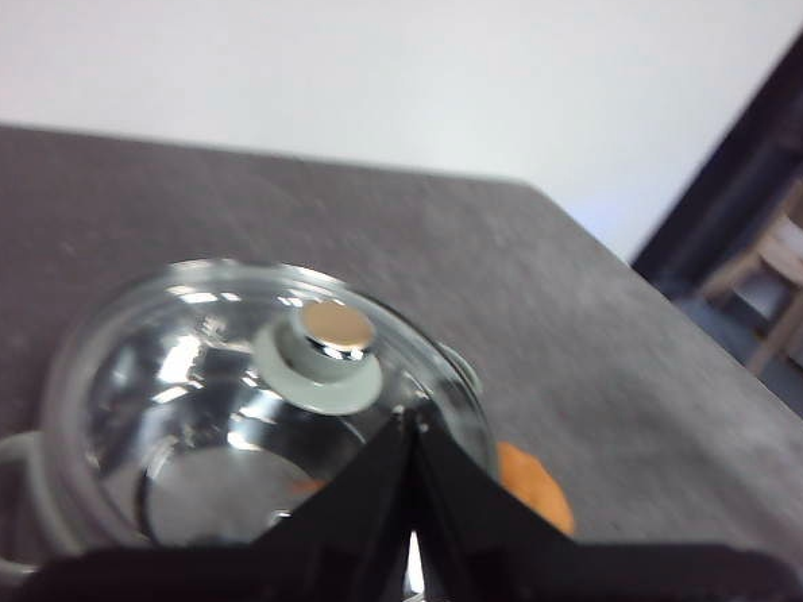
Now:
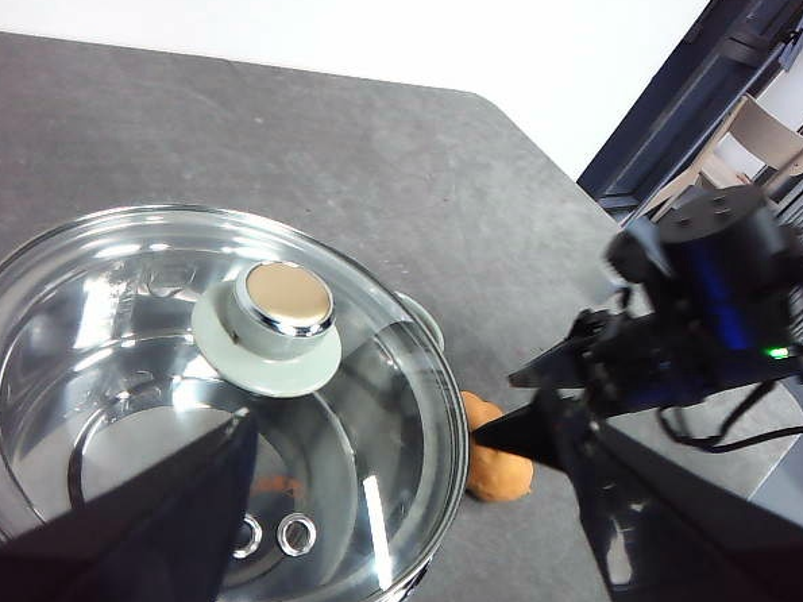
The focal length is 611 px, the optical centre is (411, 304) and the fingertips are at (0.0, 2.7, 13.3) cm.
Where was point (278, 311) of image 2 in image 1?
[327, 338]
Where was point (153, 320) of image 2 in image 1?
[215, 366]
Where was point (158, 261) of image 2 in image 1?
[224, 310]
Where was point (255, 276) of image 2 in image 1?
[309, 310]
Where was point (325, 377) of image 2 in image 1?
[367, 399]
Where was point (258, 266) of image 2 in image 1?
[311, 302]
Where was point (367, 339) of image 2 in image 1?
[401, 378]
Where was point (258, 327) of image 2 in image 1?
[310, 352]
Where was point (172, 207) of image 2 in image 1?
[239, 263]
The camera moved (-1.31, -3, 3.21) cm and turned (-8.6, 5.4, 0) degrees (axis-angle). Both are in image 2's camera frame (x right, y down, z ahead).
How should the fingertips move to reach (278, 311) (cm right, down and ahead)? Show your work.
Same point in image 1: (327, 338)
Lens distortion: small
Corrected for the turn = (327, 338) rotated by (8.6, -5.4, 0) degrees = (267, 246)
Disparity in y = 246 - 311 = -65 px
Pixels from centre = 246 - 304 = -58 px
Depth = (focal length * move down - pixels from centre * move ahead) / disparity = (611 * (-3) - (-58) * 3.21) / (-65) = (-1833 - (-186.18)) / (-65) = -1646.82 / (-65) = 25.3 cm
Right of the camera = (x - centre x) * depth / focal length = (278 - 411) * 25.3 / 611 = -5.5 cm
Down from the camera = (y - centre y) * depth / focal length = (311 - 304) * 25.3 / 611 = 0.3 cm
From the fingertips = (right, down, depth) - fingertips = (-5.5, 0.3, 25.3) - (0.0, 2.7, 13.3) = (-5.5, -2.4, 12.0) cm
Is that point where the fingertips would close? no
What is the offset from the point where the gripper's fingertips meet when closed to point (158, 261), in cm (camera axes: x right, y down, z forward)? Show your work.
Same point in image 1: (224, 310)
Lens distortion: small
Corrected for the turn = (224, 310) rotated by (8.6, -5.4, 0) degrees = (157, 216)
Disparity in y = 216 - 261 = -45 px
Pixels from centre = 216 - 304 = -88 px
Depth = (focal length * move down - pixels from centre * move ahead) / disparity = (611 * (-3) - (-88) * 3.21) / (-45) = (-1833 - (-282.48)) / (-45) = -1550.52 / (-45) = 34.5 cm
Right of the camera = (x - centre x) * depth / focal length = (158 - 411) * 34.5 / 611 = -14.3 cm
Down from the camera = (y - centre y) * depth / focal length = (261 - 304) * 34.5 / 611 = -2.4 cm
From the fingertips = (right, down, depth) - fingertips = (-14.3, -2.4, 34.5) - (0.0, 2.7, 13.3) = (-14.3, -5.1, 21.2) cm
Is that point where the fingertips would close? no
